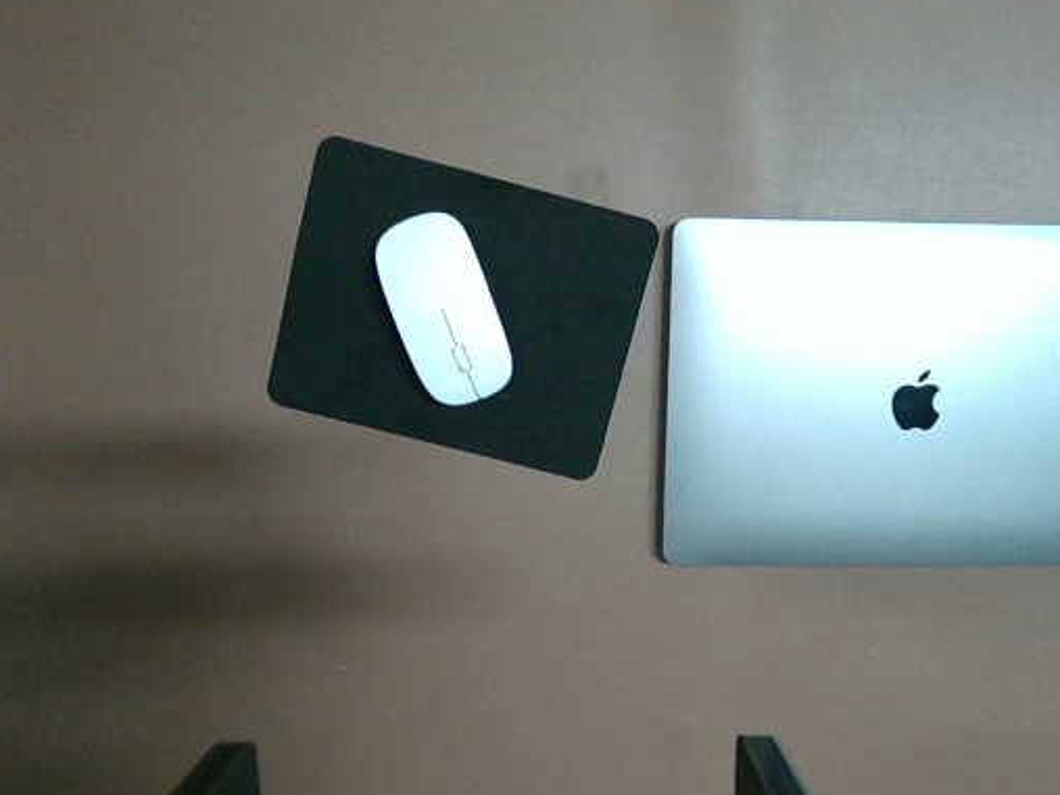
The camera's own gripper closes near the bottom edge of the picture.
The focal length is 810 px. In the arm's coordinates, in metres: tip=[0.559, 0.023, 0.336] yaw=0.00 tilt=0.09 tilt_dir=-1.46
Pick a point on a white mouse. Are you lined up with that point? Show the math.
White mouse: pixel (437, 295)
Where the gripper would land: (531, 455)
Error right in the image ≈ -0.051 m
Error up in the image ≈ 0.098 m
Image right, in the arm's axes = (cos(yaw), sin(yaw)) = (cos(0.00), sin(0.00)) = (1.000, 0.000)
Image up, in the arm's axes = (-sin(yaw), cos(yaw)) = (0.000, 1.000)
Move = error right × image right + error up × image up = -0.051 × (1.000, 0.000) + 0.098 × (0.000, 1.000) = (-0.051, 0.098) m
Goal = tip + move = (0.559, 0.023) + (-0.051, 0.098) = (0.508, 0.121) m
Length of the move = √((-0.051)² + 0.098²) = 0.110 m
Lined up (within 0.02 m)? 0.110 ≥ 0.02, so no
